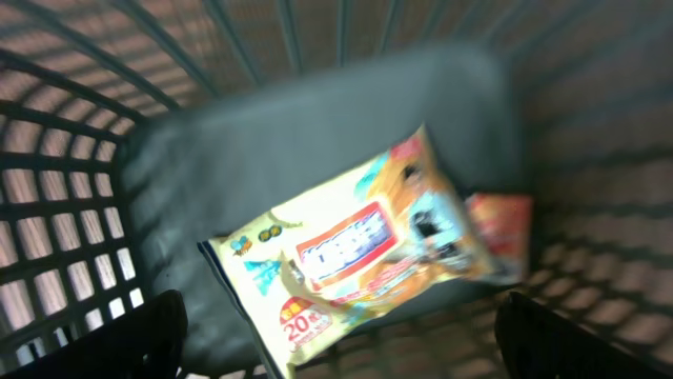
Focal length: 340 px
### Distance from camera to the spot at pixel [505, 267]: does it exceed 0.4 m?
no

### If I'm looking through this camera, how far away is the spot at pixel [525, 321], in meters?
0.080 m

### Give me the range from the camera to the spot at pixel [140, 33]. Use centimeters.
18.1 cm

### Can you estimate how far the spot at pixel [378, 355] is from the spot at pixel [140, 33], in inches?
10.6 in

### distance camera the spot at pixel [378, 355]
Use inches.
10.6 in

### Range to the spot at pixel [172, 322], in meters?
0.090 m

